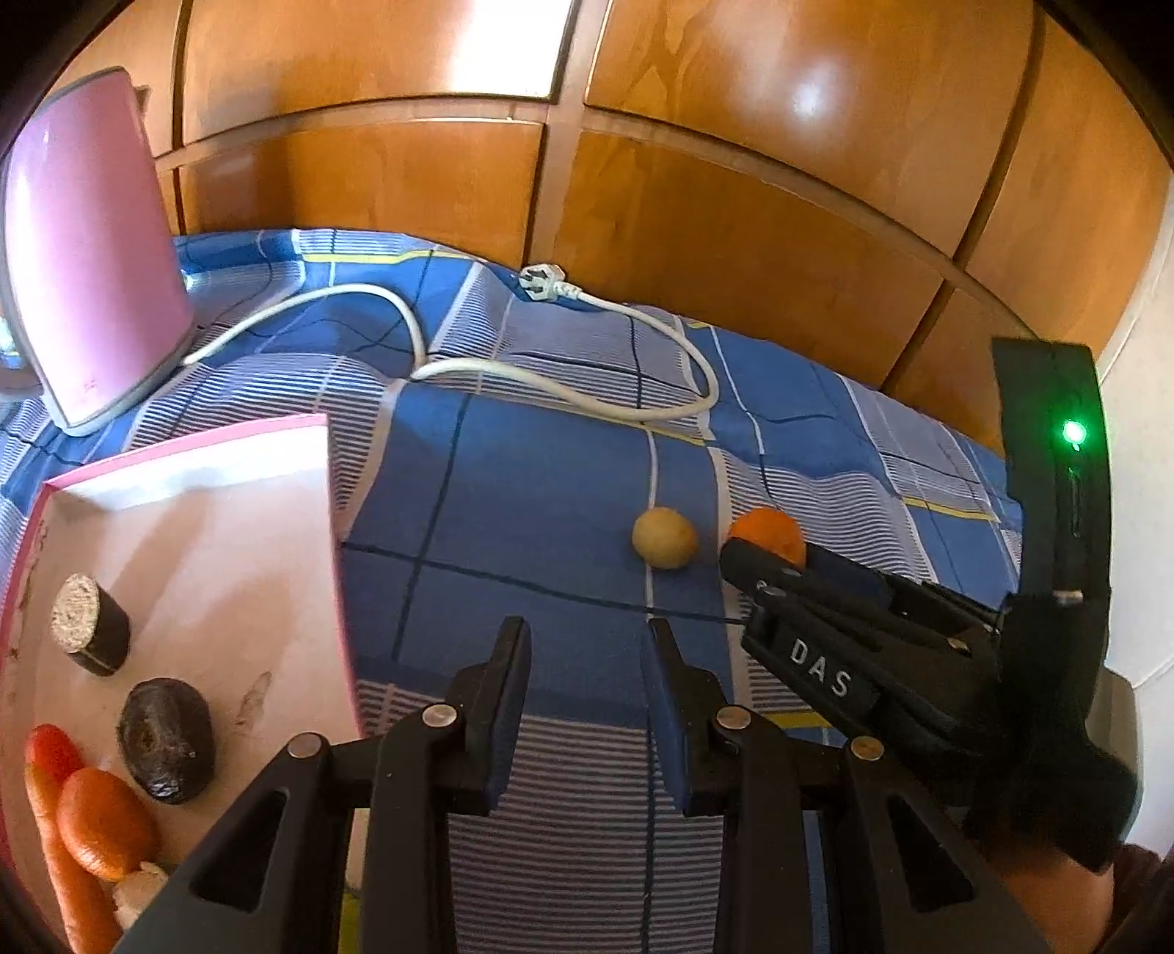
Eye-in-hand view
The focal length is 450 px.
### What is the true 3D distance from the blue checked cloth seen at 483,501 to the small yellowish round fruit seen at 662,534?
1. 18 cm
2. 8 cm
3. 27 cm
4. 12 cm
2.

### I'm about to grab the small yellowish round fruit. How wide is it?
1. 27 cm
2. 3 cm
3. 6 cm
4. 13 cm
2.

